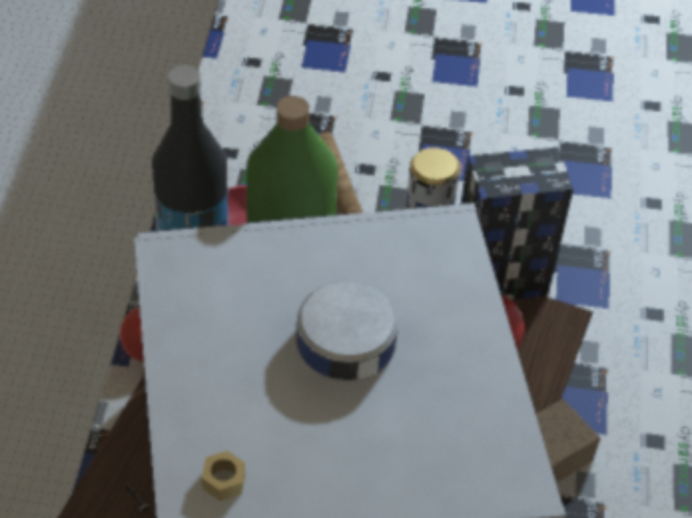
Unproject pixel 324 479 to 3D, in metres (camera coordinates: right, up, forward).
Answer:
(-0.018, -0.175, 1.146)

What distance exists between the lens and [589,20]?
1888mm

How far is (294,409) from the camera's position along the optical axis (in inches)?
46.79

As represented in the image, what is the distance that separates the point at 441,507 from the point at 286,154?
37.1 cm

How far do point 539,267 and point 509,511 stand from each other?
0.453m

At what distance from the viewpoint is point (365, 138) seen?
68.17 inches

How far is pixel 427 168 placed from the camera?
59.64 inches

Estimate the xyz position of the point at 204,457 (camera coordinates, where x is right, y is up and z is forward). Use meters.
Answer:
(-0.114, -0.160, 1.154)

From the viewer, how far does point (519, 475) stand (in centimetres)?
115.8

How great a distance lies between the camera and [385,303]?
1.221 m

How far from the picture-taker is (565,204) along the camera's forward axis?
147.0 cm

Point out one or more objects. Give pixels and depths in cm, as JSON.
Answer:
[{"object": "nut", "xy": [226, 487], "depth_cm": 111.7}, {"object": "box", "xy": [521, 216], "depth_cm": 147.3}, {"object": "can", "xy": [347, 331], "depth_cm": 120.0}]

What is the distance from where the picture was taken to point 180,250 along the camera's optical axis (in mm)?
1296
